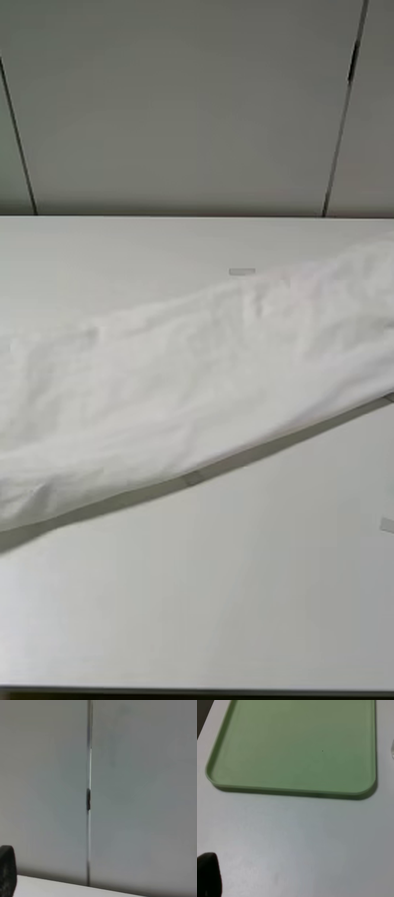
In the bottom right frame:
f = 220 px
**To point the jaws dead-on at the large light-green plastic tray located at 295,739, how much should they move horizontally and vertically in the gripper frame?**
Left: 32 millimetres / up: 32 millimetres

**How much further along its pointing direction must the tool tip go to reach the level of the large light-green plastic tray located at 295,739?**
215 millimetres

